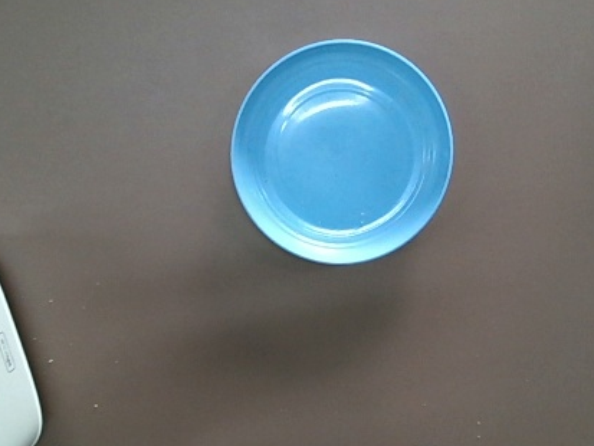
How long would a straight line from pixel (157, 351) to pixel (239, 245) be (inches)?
About 5.4 in.
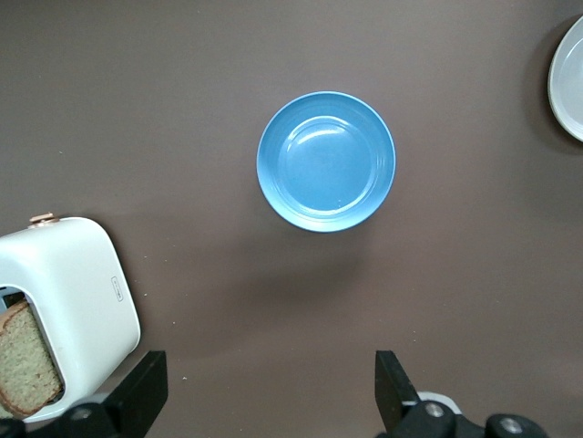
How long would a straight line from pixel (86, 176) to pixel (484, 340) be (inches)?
About 27.0 in.
